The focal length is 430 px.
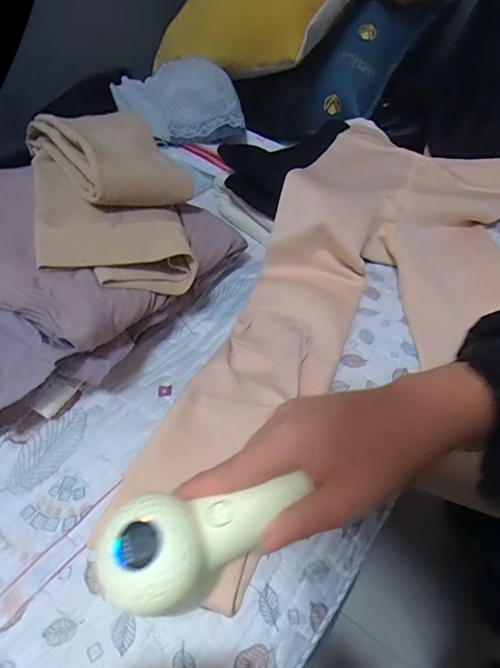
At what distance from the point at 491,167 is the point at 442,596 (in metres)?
0.611

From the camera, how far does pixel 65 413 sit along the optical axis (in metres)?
0.381

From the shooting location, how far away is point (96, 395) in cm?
39.3

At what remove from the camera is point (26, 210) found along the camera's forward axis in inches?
15.55

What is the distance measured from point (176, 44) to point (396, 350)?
982mm

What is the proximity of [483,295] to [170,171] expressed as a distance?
35.8 centimetres

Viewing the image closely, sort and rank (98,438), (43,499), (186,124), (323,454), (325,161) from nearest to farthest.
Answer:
(323,454) < (43,499) < (98,438) < (325,161) < (186,124)

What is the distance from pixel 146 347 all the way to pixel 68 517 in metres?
0.178

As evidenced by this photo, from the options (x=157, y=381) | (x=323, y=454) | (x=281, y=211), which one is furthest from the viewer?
(x=281, y=211)

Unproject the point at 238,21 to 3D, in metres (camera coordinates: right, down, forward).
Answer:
(-0.023, -0.650, 0.902)

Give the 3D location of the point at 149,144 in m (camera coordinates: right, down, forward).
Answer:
(-0.113, -0.212, 0.486)

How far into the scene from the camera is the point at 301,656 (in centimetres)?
26.9

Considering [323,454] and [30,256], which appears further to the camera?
[30,256]

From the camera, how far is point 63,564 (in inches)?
11.35

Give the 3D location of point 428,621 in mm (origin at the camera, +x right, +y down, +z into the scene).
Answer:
(250, 403, 608)

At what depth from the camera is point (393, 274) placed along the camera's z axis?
491 mm

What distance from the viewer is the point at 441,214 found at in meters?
0.528

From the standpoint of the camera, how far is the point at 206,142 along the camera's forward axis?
2.266ft

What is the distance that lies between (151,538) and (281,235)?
0.354m

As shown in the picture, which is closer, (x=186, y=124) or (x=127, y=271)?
(x=127, y=271)

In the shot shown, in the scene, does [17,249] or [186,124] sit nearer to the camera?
[17,249]

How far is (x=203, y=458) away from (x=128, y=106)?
0.562 meters

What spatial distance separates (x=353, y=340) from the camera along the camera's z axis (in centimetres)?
42.5
